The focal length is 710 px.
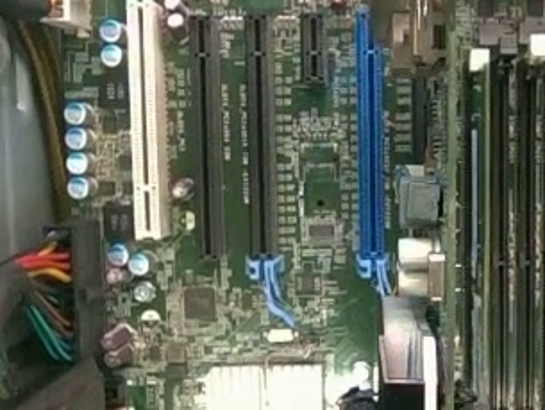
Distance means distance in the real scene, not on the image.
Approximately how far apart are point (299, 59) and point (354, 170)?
46mm

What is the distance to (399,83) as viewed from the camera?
0.260 m

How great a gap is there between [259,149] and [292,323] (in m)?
0.066

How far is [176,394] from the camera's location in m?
0.281

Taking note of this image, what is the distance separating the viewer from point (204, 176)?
0.272 m

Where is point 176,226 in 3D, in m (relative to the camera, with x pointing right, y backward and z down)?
(-0.036, -0.275, 0.008)

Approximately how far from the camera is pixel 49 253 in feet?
0.824

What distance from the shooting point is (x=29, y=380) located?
23.5 cm

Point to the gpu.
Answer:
[408,384]

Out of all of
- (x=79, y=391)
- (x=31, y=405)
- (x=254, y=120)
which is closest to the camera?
(x=31, y=405)

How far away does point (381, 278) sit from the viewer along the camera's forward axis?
25.9 centimetres

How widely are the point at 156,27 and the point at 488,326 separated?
0.545ft

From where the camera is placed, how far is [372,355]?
10.64 inches

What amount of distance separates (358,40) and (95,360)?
0.499 ft

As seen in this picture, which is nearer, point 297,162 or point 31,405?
point 31,405

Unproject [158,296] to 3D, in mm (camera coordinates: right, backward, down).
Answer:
(-43, -279, 35)

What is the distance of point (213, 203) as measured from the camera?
10.69 inches

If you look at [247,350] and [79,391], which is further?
[247,350]
